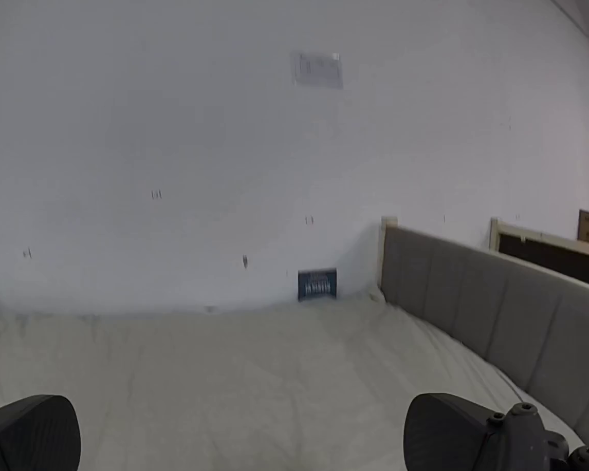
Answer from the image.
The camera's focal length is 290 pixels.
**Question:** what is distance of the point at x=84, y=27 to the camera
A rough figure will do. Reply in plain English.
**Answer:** Close to 82 cm.

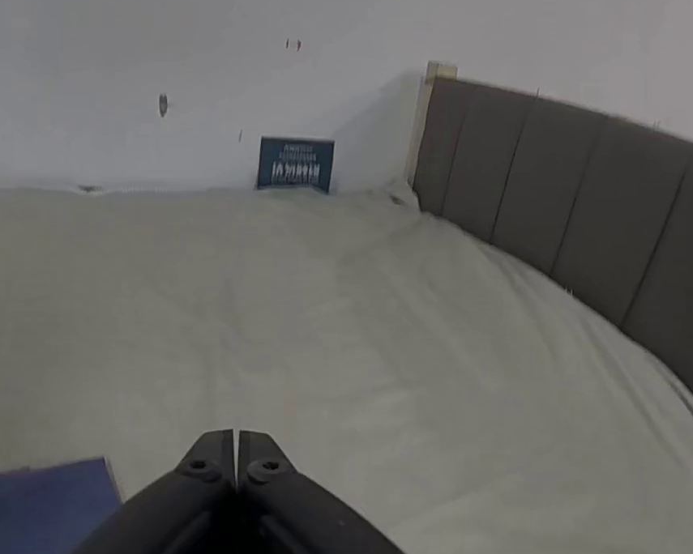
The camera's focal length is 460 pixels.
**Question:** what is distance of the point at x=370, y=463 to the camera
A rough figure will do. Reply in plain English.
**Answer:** Close to 36 cm.

